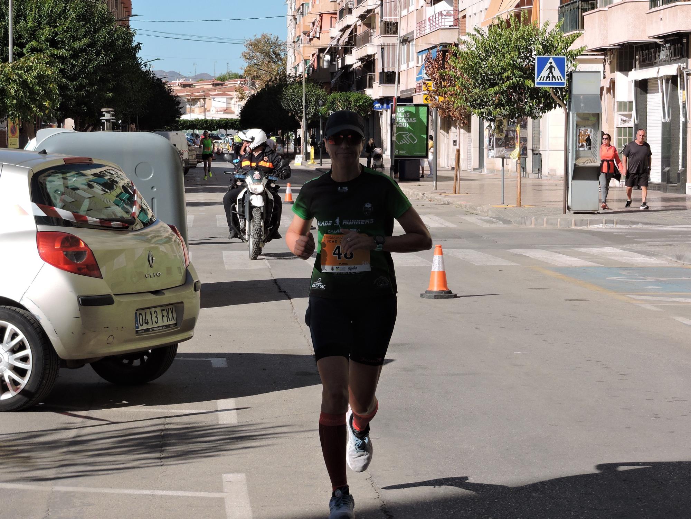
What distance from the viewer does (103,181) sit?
6824 millimetres

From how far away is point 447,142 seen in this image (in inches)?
2339

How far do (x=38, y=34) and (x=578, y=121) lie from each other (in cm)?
2541

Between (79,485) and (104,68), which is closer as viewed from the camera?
(79,485)

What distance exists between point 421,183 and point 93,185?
3142 cm

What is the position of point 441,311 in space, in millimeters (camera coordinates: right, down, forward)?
(974, 523, 10594)

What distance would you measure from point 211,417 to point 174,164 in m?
4.65

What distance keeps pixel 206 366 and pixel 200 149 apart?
6608 cm

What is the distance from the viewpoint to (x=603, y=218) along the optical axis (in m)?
21.5

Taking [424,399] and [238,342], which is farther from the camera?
[238,342]

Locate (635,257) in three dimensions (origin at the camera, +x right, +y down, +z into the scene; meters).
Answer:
(4.33, -0.03, 15.62)

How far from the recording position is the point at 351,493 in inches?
189

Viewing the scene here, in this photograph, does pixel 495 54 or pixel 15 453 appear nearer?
pixel 15 453

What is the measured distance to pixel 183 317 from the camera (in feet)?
22.5

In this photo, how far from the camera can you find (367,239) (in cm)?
446

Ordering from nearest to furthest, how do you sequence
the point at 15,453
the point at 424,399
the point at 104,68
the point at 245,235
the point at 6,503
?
1. the point at 6,503
2. the point at 15,453
3. the point at 424,399
4. the point at 245,235
5. the point at 104,68

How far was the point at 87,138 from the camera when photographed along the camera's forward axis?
10023mm

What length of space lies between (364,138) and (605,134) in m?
21.1

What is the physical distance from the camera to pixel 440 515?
4480 mm

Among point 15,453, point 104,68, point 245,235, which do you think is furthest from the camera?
point 104,68

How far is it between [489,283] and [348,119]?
27.4 feet

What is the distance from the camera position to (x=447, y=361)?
7.99 metres

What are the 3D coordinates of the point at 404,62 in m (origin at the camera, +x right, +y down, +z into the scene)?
(3.93, -13.04, 69.38)
